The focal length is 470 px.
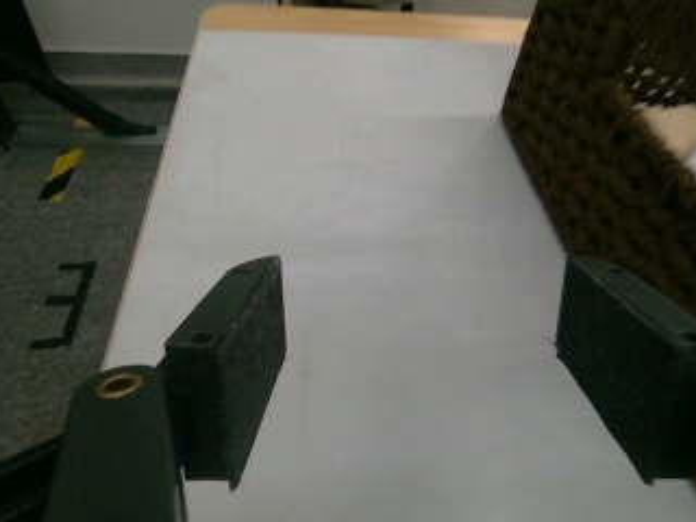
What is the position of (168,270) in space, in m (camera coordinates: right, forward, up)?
(-0.080, 0.215, -0.004)

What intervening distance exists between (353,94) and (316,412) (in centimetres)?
22.0

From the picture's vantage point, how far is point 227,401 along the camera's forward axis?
0.234 feet

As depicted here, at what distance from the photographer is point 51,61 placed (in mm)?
1408

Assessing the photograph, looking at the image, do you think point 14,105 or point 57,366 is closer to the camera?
point 57,366

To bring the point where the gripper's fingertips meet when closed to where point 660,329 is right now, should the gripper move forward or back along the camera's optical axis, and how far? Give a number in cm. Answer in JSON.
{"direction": "back", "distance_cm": 4.2}

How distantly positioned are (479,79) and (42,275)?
98.8 centimetres

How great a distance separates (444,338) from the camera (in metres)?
0.197

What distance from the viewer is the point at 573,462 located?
165 millimetres

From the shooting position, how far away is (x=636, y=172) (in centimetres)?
18.2

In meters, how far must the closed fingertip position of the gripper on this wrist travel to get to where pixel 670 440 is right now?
0.059

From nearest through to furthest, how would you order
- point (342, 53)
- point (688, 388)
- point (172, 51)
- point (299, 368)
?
point (688, 388)
point (299, 368)
point (342, 53)
point (172, 51)

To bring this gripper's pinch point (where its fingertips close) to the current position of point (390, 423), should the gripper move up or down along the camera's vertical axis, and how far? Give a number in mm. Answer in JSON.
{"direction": "down", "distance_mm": 52}

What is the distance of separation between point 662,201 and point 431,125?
15.9 cm

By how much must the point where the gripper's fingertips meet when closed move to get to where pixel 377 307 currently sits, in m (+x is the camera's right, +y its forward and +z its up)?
(-0.003, 0.093, -0.013)

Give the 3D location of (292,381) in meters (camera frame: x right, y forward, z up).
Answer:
(-0.021, 0.182, -0.046)

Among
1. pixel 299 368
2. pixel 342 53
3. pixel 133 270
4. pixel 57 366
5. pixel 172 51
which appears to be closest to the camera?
pixel 299 368

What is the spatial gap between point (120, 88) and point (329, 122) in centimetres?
138.8

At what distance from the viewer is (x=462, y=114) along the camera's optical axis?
1.012 ft

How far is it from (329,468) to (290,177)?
0.506ft

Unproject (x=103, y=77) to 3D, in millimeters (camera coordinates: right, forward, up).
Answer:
(-729, 1445, 550)

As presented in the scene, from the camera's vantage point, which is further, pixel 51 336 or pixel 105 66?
pixel 105 66

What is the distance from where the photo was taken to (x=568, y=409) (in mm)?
178

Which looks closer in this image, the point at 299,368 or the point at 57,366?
the point at 299,368

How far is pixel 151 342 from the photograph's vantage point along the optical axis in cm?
19.2

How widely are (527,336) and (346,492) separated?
0.099 metres

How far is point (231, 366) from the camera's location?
0.073m
